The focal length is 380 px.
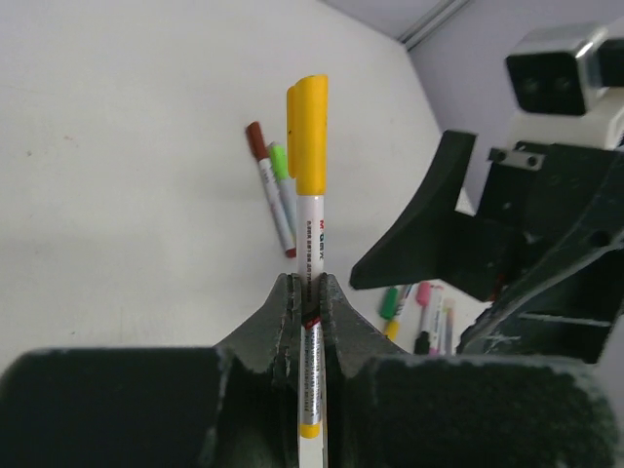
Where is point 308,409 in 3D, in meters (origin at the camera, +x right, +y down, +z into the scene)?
(-0.002, 0.069, 0.153)

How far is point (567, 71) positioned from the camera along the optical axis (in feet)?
0.63

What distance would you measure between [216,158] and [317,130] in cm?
22.8

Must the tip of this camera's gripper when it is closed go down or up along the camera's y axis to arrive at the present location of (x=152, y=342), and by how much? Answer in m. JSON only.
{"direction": "down", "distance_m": 0.051}

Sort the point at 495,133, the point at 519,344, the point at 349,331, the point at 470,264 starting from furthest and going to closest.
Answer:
the point at 495,133 → the point at 470,264 → the point at 519,344 → the point at 349,331

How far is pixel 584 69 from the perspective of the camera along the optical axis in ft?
0.62

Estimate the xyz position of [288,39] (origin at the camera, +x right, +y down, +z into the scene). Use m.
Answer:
(-0.031, -0.256, 0.491)

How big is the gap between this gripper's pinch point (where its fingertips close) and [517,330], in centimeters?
9.4

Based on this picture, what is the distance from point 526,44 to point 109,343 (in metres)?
0.30

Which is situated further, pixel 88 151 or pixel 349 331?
pixel 88 151

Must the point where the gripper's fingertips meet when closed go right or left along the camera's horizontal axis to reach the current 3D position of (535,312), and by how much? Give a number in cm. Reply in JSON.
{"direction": "right", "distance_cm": 10.0}

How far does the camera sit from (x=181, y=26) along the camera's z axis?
0.38 m

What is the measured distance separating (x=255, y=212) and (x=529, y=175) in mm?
221

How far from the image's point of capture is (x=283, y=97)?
1.444 ft

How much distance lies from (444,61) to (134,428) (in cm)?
84.2

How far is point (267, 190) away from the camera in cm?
36.5

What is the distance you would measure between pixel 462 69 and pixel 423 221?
611 millimetres

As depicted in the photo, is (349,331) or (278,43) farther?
(278,43)

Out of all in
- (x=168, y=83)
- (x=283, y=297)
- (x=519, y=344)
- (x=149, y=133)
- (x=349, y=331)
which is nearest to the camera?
(x=349, y=331)

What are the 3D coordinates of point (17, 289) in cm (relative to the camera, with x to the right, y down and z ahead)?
(-16.8, 2.9, 21.5)

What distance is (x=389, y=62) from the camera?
673 millimetres

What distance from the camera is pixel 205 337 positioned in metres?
0.28

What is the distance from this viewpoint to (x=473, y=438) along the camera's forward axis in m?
0.03

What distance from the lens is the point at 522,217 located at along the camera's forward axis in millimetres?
223

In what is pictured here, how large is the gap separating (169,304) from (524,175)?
0.24 m

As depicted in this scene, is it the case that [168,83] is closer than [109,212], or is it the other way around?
[109,212]

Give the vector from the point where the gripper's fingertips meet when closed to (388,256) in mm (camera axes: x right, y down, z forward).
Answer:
(45, -7, 80)
